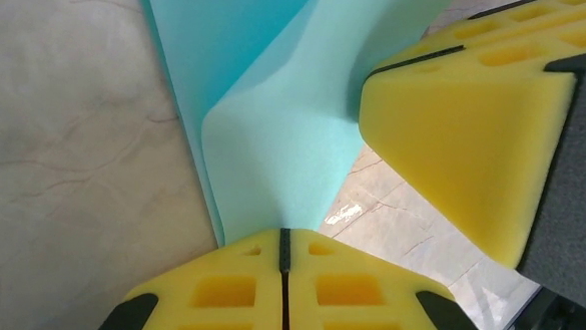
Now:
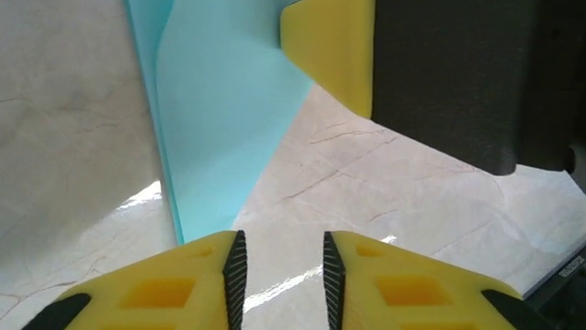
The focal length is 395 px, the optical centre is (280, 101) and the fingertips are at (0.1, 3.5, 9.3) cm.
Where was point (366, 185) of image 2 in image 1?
[406, 213]
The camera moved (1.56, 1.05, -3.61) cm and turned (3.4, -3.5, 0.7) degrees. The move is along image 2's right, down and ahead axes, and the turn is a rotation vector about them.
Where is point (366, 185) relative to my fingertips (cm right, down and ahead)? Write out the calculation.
In image 1: (406, 213)
Lens distortion: small
With the camera's turn undone = (406, 213) rotated by (-3.4, 3.5, -0.7) degrees = (437, 240)
Parallax in x = 437 − 366 = 71 px
Pixels from centre = 437 − 280 = 157 px
Depth = (focal length × move right − pixels from centre × move ahead) ÷ parallax = (395 × 1.56 − 157 × (-3.61)) ÷ 71 = (616.2 − (-566.77)) ÷ 71 = 1182.97 ÷ 71 = 16.7 cm
Right of the camera = (x − centre x) × depth ÷ focal length = (366 − 280) × 16.7 ÷ 395 = 3.6 cm
Down from the camera = (y − centre y) × depth ÷ focal length = (185 − 101) × 16.7 ÷ 395 = 3.6 cm
Offset = (right, down, depth) − fingertips = (3.6, 3.6, 16.7) − (0.1, 3.5, 9.3) = (3.5, 0.1, 7.4) cm
Is that point where the fingertips would close? no
